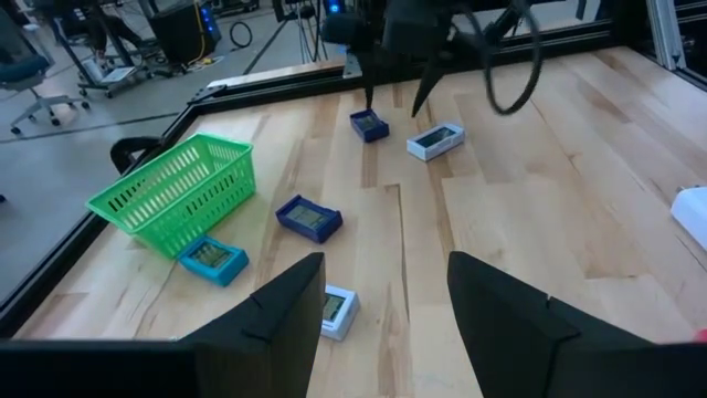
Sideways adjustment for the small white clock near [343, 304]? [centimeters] 2.1 to the left
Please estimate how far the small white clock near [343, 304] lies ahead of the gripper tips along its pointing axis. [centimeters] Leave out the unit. 12.9
